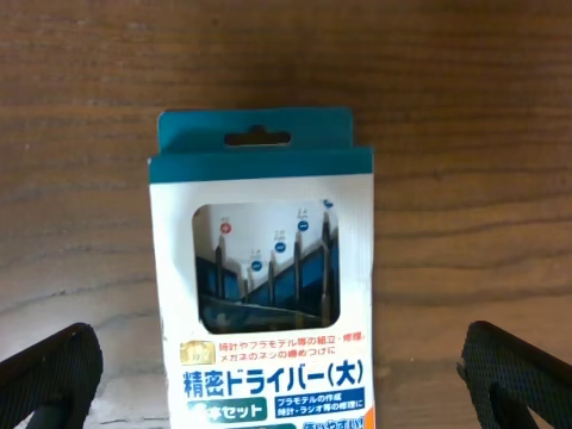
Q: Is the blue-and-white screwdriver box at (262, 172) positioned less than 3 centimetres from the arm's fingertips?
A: no
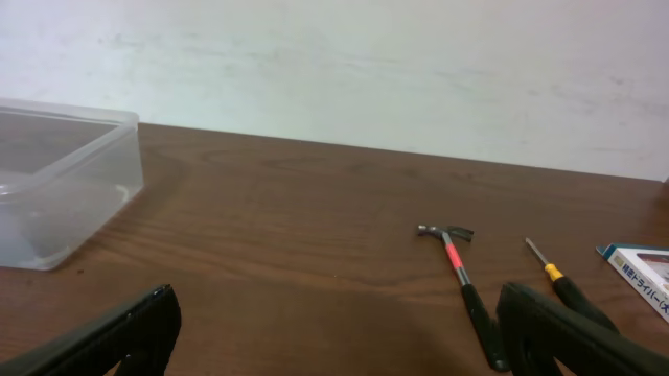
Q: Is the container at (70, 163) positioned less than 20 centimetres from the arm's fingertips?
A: no
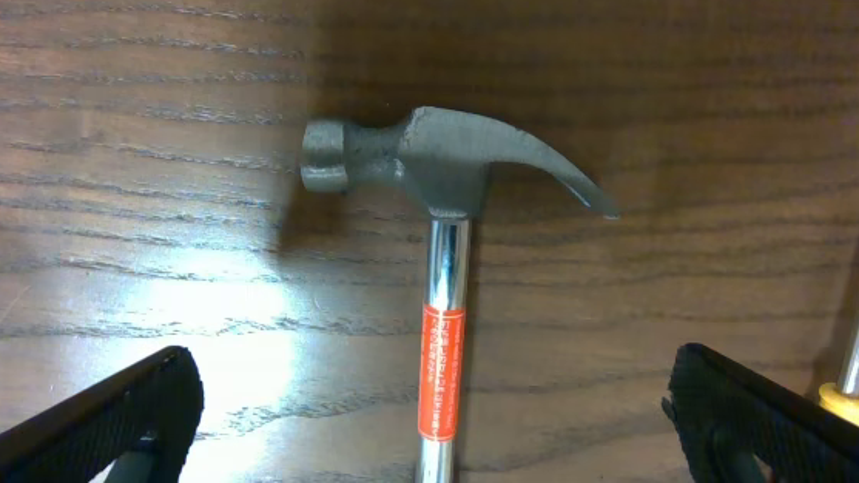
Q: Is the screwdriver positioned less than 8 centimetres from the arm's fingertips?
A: no
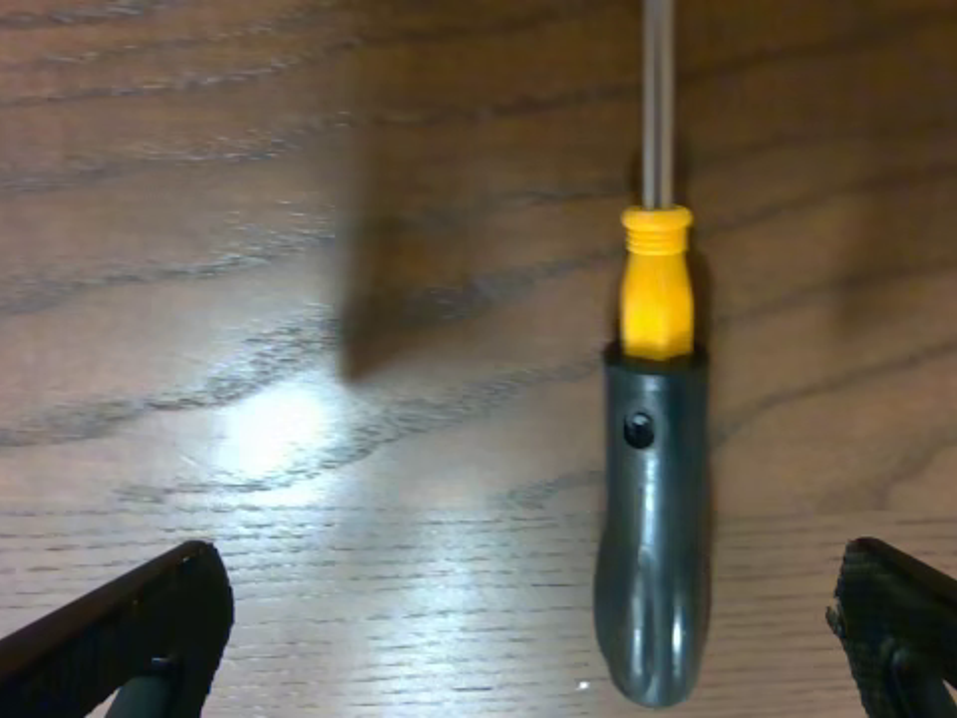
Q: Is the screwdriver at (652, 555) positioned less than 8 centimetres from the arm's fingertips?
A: yes
